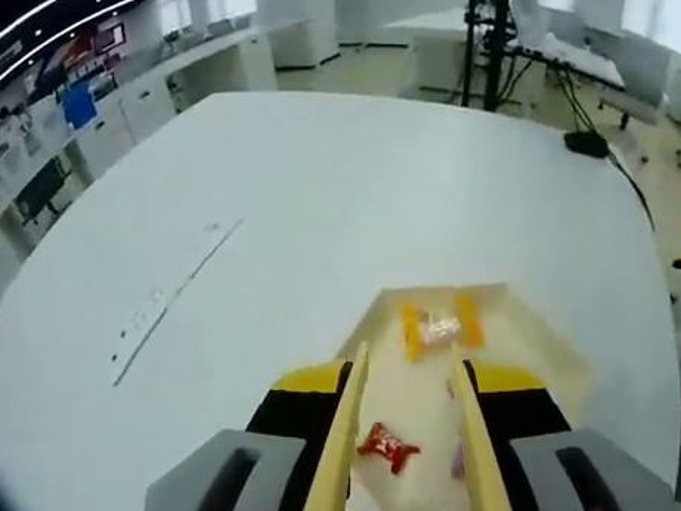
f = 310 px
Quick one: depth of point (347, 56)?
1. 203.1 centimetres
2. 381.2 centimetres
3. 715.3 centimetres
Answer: 2
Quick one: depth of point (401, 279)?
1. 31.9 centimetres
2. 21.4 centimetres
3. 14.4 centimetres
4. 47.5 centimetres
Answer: 1
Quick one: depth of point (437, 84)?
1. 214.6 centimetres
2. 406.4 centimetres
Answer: 1
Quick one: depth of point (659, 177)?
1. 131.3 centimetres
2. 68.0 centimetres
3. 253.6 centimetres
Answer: 1
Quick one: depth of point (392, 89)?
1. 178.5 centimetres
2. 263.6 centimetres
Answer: 2
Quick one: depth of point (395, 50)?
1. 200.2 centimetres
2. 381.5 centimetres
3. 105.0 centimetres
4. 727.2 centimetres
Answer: 2
